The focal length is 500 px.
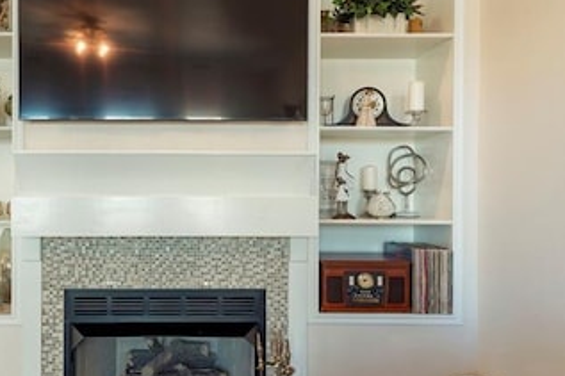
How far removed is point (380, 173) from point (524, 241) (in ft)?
2.30

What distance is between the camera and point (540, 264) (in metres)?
2.09

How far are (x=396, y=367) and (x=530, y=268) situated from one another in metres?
0.69

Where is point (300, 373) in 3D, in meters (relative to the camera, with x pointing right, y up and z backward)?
(0.06, -0.82, -2.29)

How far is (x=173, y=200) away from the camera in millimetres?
2061

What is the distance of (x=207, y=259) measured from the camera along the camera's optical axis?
2.21 m

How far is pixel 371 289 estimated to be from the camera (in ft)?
7.77

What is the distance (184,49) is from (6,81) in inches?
37.2

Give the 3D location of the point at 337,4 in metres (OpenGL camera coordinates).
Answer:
(0.23, 0.85, -2.43)

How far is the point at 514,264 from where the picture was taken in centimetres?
224

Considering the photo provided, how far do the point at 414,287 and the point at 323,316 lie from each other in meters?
0.43

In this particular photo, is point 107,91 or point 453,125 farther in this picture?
point 453,125

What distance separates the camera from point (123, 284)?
2.13 meters

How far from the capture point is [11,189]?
222 cm

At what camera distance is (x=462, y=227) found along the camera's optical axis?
2.44 metres

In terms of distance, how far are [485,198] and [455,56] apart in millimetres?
637

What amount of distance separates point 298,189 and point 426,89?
0.83 meters

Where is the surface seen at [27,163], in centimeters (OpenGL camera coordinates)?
(-111, 11, -201)

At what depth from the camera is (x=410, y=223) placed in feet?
7.67

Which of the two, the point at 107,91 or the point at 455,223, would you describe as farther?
the point at 455,223
